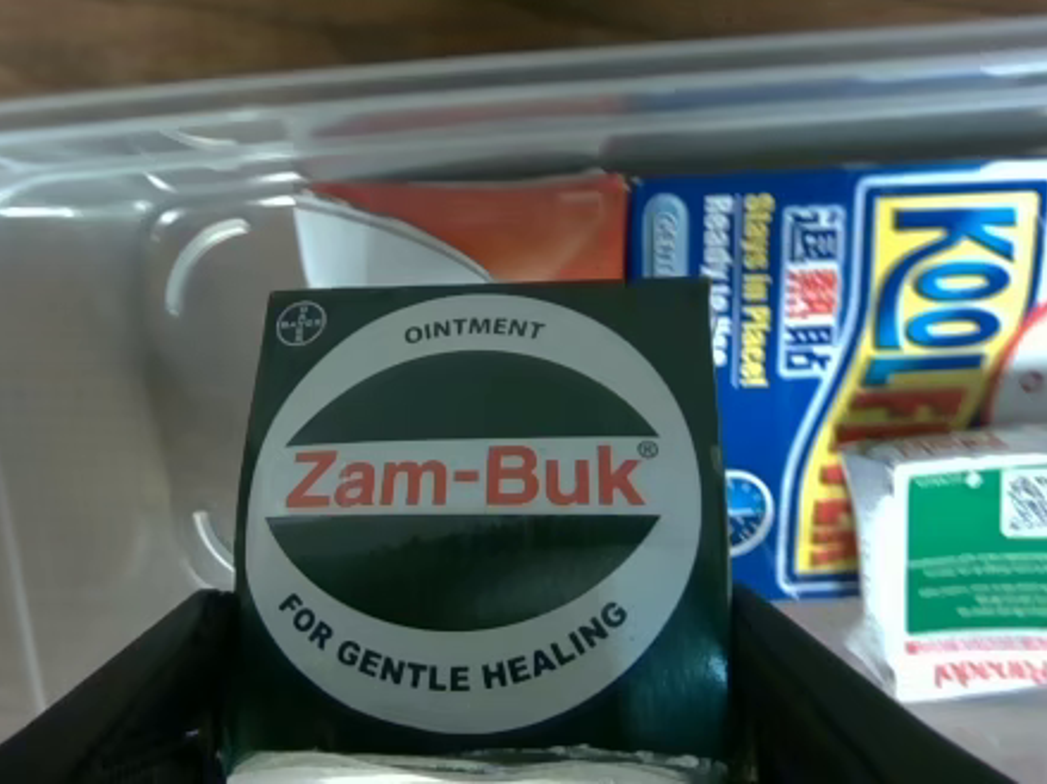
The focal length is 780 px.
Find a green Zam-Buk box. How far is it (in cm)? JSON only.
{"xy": [485, 501], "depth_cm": 8.8}
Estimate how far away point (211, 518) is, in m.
0.212
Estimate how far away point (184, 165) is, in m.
0.195
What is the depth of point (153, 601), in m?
0.217
